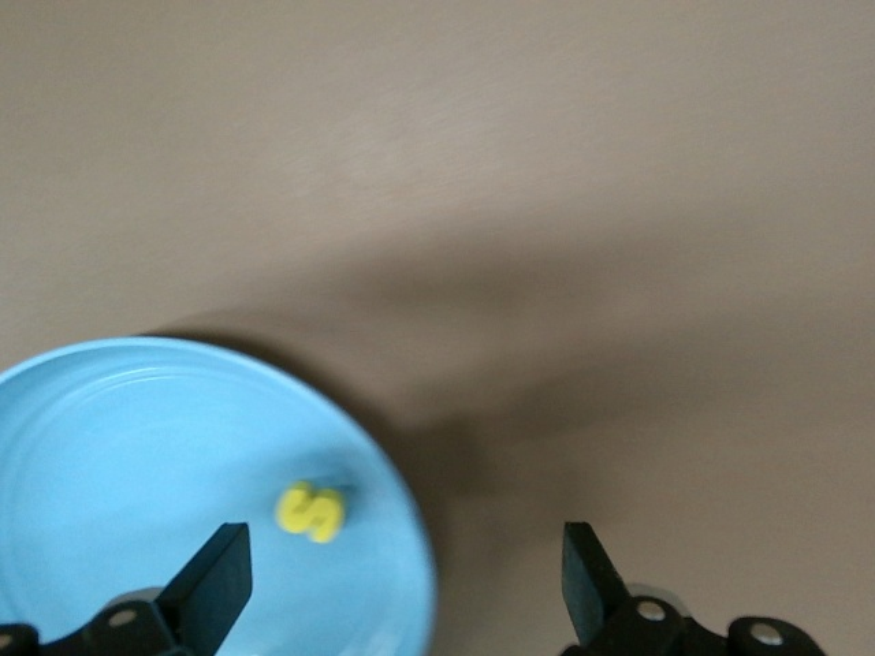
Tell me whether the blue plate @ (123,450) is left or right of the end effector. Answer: left
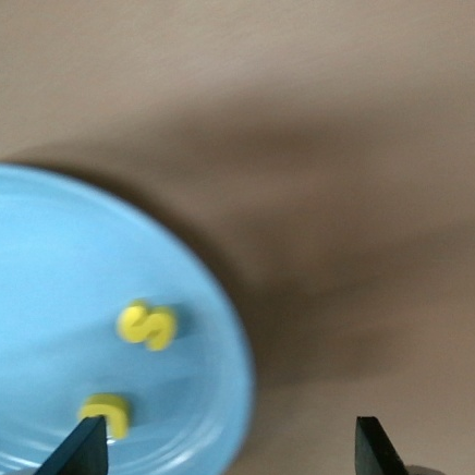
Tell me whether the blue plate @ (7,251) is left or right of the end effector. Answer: left
